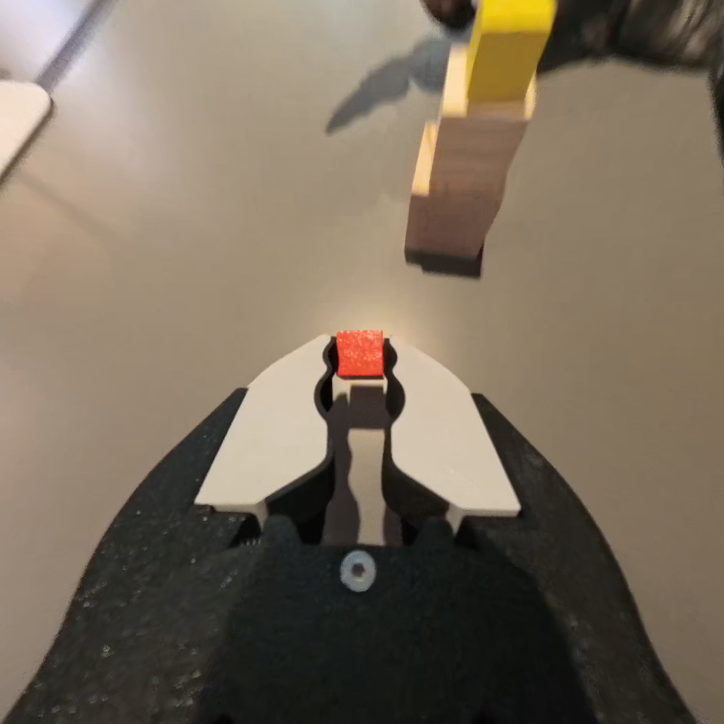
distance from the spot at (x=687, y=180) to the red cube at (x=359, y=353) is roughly 28.7 cm
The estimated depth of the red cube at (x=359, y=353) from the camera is 13.2 cm.
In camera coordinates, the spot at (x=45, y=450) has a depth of 18.8 cm.
